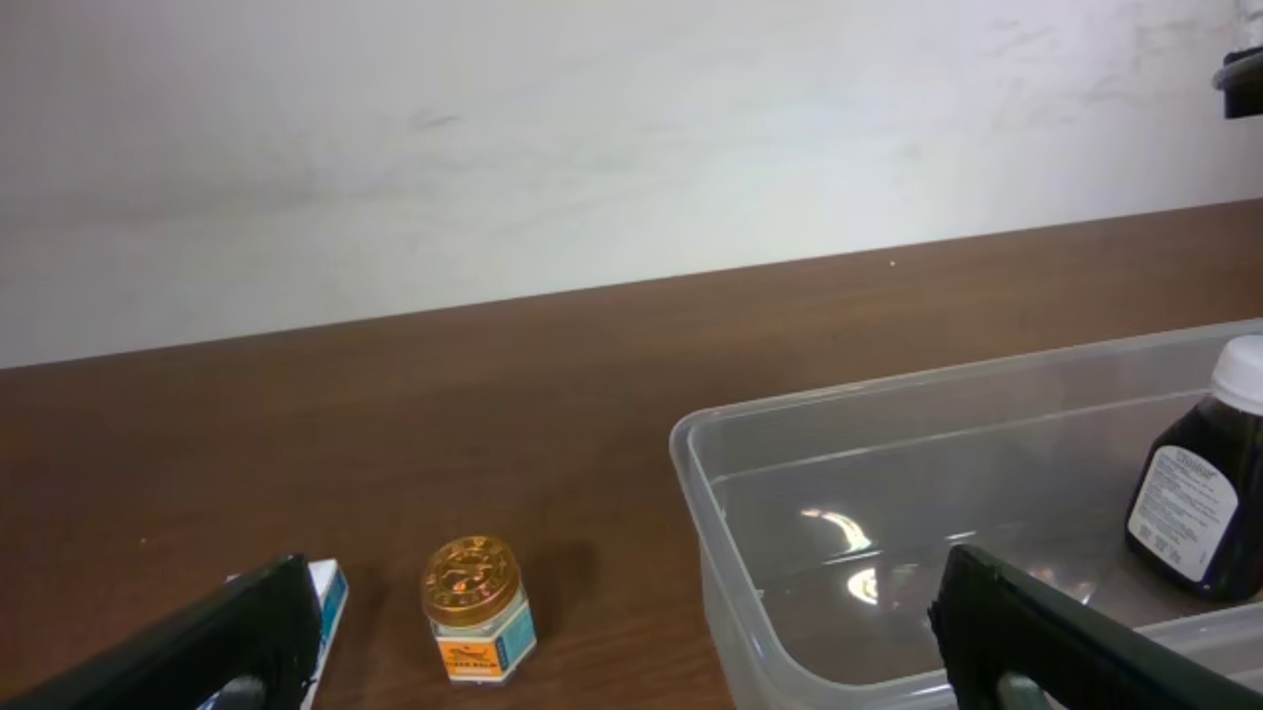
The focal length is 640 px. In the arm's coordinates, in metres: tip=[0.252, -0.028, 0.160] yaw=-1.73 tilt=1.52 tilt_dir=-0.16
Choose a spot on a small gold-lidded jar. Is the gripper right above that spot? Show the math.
Small gold-lidded jar: at (476, 602)
Where the gripper would land: below the image
Offset right in the image ≈ -0.068 m
Offset up in the image ≈ 0.102 m
Image right, in the arm's axes = (cos(yaw), sin(yaw)) = (cos(-1.73), sin(-1.73)) = (-0.159, -0.987)
Image up, in the arm's axes = (-sin(yaw), cos(yaw)) = (0.987, -0.159)
Move = offset right * image right + offset up * image up = -0.068 * (-0.159, -0.987) + 0.102 * (0.987, -0.159) = (0.111, 0.051) m
Target = tip + move = (0.252, -0.028) + (0.111, 0.051) = (0.363, 0.023) m
Length of the move = sqrt(0.111^2 + 0.051^2) = 0.122 m
Lined up (within 0.02 m)? 0.122 >= 0.02, so no
